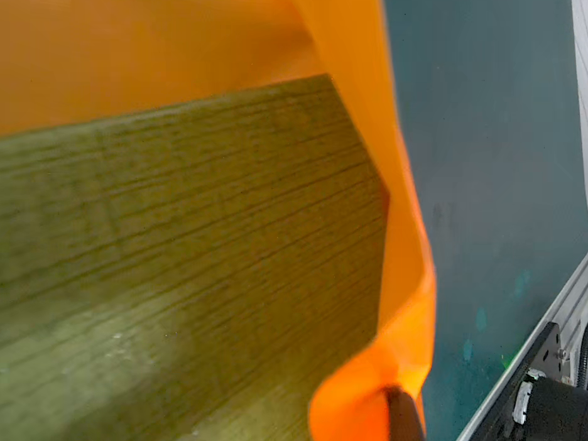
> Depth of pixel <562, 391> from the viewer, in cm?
The depth is 36.2 cm.
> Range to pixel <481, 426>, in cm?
I'd say 33.9 cm.
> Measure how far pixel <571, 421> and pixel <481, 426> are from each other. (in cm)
Around 8.9 cm.
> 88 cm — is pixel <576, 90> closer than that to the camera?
Yes
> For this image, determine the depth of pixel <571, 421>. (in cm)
I'd say 34.3 cm.
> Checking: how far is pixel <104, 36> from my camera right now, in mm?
Roughly 155 mm.
